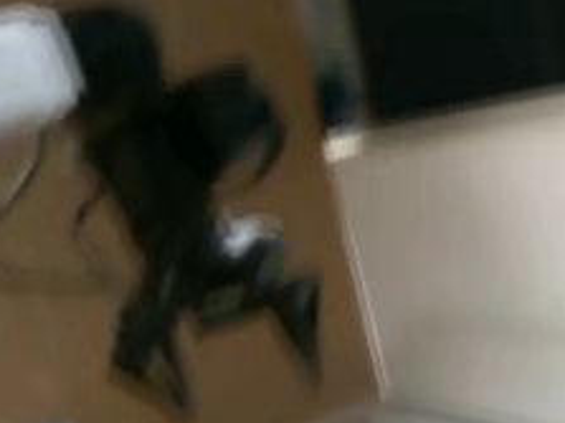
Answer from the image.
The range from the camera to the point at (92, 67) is 52 cm.
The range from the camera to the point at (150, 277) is 57 cm.
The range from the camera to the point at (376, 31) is 116 cm.
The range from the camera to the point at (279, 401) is 112 cm.
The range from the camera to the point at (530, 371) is 93 cm.
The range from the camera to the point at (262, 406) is 111 cm.
